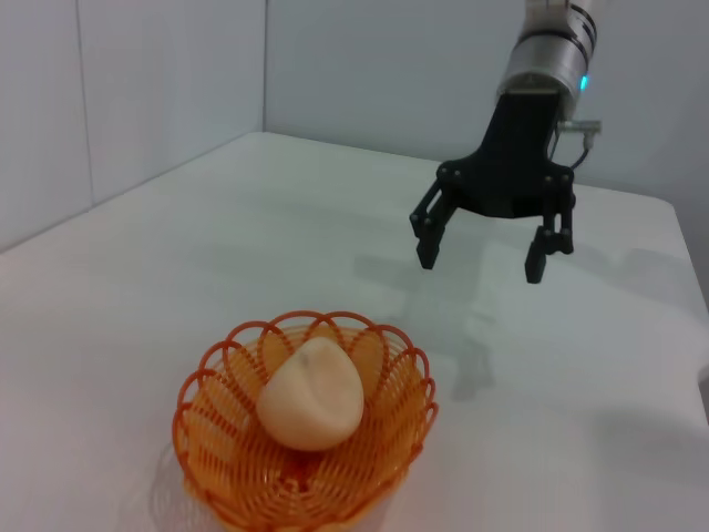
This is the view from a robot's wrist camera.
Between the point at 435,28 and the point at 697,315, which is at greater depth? The point at 435,28
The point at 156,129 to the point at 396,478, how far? 54.1 cm
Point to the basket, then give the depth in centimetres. 305,432, 36.0 cm
